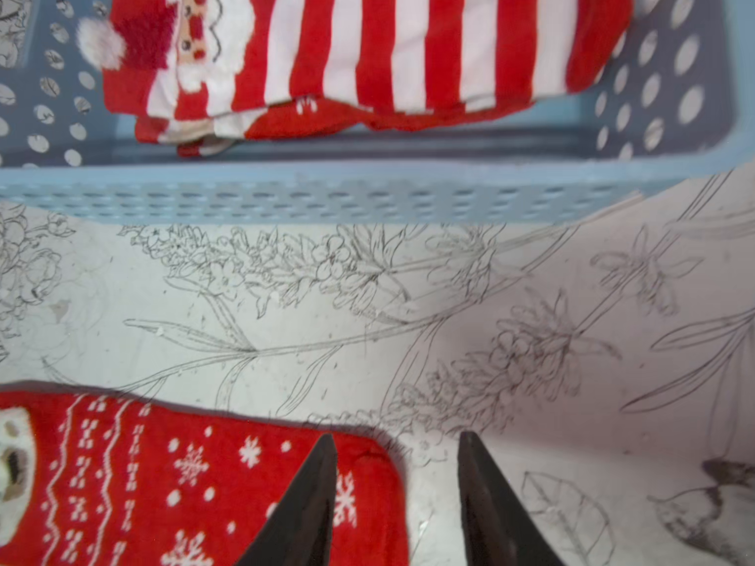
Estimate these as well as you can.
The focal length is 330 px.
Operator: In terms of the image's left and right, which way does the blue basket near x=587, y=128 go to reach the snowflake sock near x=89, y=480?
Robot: Left.
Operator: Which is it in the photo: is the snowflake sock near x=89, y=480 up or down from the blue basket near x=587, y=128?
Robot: Down.
